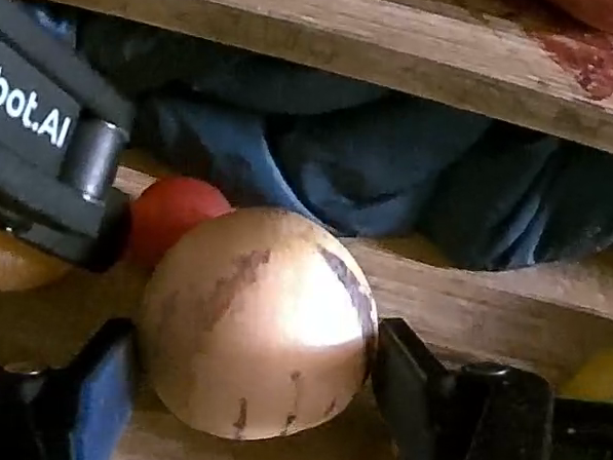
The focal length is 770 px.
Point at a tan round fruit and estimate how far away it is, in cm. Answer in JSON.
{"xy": [256, 322], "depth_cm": 12.3}
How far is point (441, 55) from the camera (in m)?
0.154
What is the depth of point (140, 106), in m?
0.198
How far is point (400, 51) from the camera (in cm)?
15.4
